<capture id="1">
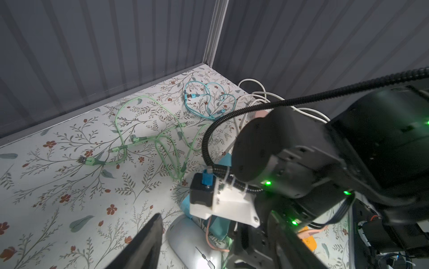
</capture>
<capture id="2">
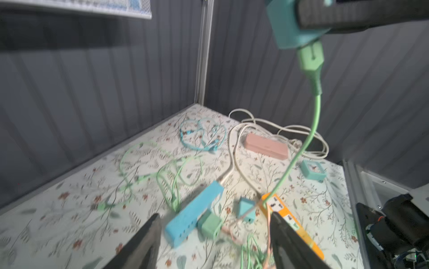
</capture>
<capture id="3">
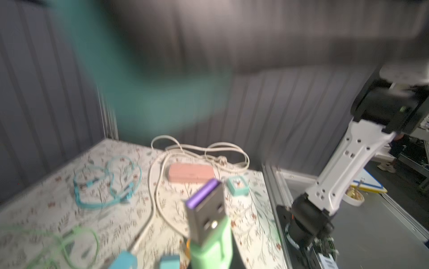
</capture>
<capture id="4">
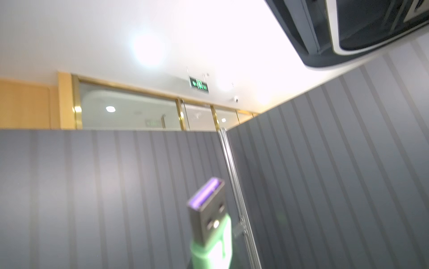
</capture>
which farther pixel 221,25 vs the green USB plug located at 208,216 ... pixel 221,25
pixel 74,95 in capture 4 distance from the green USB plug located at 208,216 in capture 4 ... 2094 millimetres
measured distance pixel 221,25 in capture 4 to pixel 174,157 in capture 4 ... 1421 millimetres
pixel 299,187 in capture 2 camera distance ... 481 millimetres
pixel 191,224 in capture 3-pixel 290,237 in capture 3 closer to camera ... pixel 191,224 in capture 3
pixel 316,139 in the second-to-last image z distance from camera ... 634 millimetres
